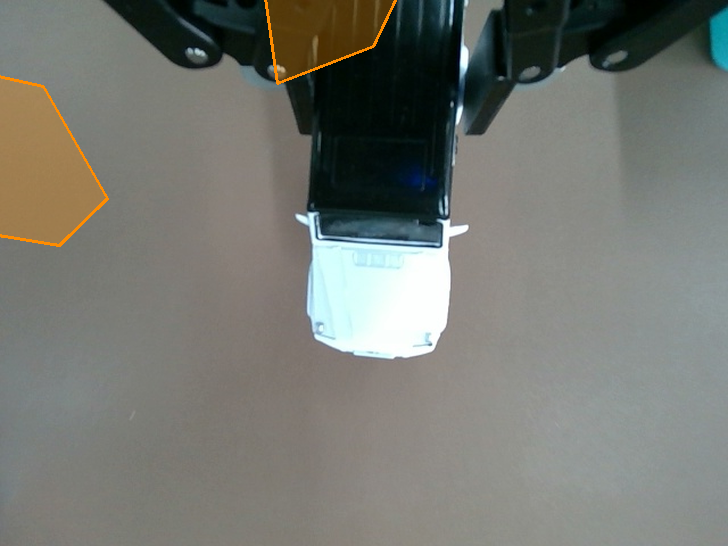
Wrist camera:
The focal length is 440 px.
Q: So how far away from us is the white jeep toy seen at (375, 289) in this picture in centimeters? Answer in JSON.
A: {"value_cm": 14}
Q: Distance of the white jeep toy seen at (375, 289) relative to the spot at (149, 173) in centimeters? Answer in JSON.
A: {"value_cm": 21}
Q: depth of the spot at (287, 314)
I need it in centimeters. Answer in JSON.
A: {"value_cm": 28}
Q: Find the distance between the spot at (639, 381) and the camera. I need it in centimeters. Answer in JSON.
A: {"value_cm": 25}
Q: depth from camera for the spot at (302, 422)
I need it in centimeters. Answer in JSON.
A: {"value_cm": 28}
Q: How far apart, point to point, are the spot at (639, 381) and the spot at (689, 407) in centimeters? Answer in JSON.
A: {"value_cm": 3}
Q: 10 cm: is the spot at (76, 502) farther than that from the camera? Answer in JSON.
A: {"value": true}
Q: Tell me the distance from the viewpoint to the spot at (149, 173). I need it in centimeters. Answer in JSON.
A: {"value_cm": 28}
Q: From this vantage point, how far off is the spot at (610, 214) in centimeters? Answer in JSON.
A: {"value_cm": 25}
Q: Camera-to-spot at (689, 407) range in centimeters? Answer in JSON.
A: {"value_cm": 25}
